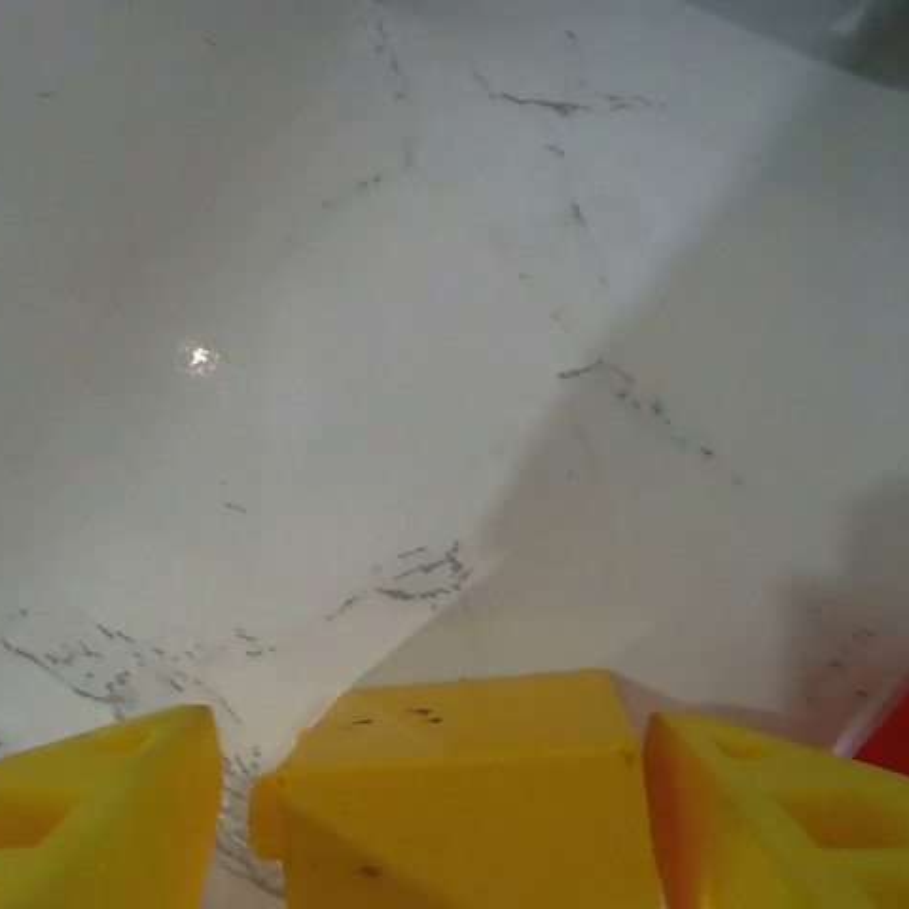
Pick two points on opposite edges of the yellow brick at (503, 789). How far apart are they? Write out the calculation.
Real size ≈ 4.3 cm
Opposite edges: (256, 789), (644, 789)
Apparent size = 644 - 256 = 388 px
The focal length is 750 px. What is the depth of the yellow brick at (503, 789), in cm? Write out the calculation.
Depth = focal length × real size / apparent size = 750 × 4.3 / 388 = 8.3 cm
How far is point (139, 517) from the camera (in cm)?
11.4
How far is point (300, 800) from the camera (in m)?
0.082
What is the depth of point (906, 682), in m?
0.100
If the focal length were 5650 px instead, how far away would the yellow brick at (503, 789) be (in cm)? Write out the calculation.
Depth = focal length × real size / apparent size = 5650 × 4.3 / 388 = 62.6 cm
